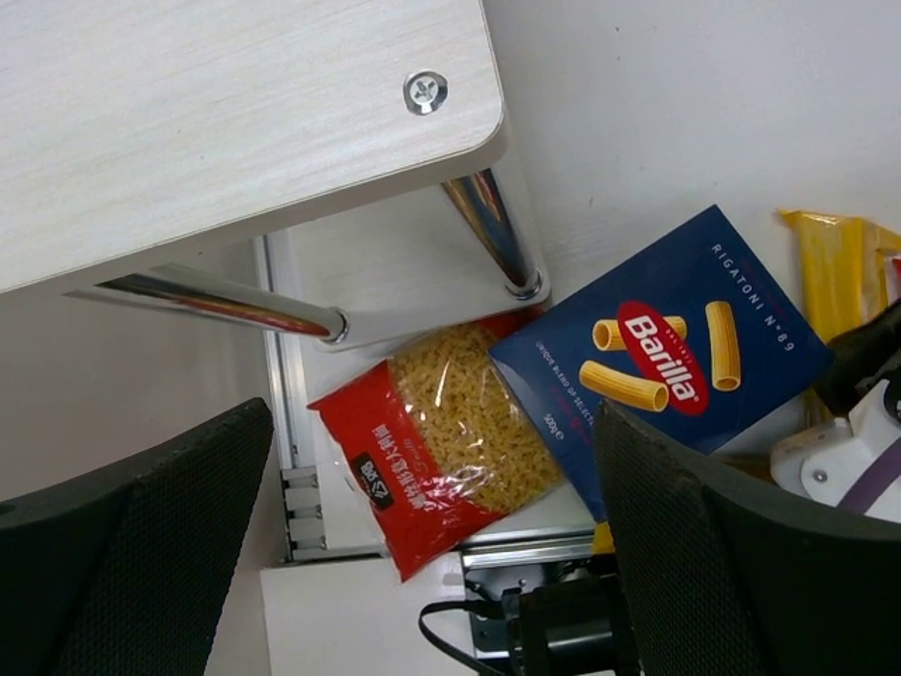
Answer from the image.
Operator: What's the camera depth reading for the red-trimmed pack located at <445, 454>? Report lengths in millimeters. Roughly is fine. Answer in a sentence.
Robot: The red-trimmed pack located at <445, 454> sits 446 millimeters from the camera.
Operator: Say whether the blue pasta box located at <686, 334> is left of the gripper. (yes/no)
Robot: No.
Operator: What side-to-side motion aligns the claw with the red-trimmed pack located at <445, 454>? Report lengths in millimeters. Roughly is fine. Answer in a sentence.
Robot: I need to move sideways to line up with the red-trimmed pack located at <445, 454>, and the move is 1 millimeter right.
Operator: Advance the TCP 70 millimeters along its approach direction: would it remain short of the blue pasta box located at <686, 334>? (yes/no)
Robot: Yes.
